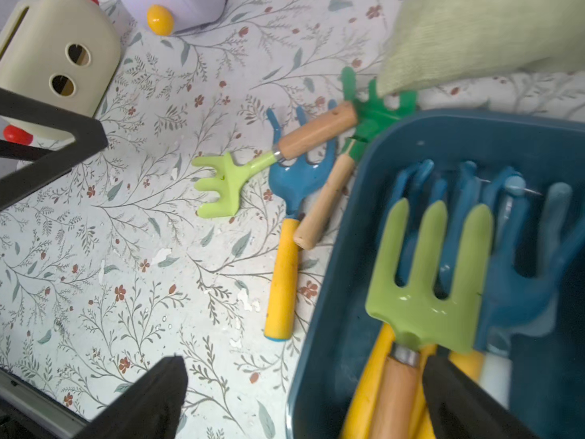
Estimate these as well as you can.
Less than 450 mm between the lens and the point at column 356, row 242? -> yes
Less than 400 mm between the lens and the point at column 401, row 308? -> yes
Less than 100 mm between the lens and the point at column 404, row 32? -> no
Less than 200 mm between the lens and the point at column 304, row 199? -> no
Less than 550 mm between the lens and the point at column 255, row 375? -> yes
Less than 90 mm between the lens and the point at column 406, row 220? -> no
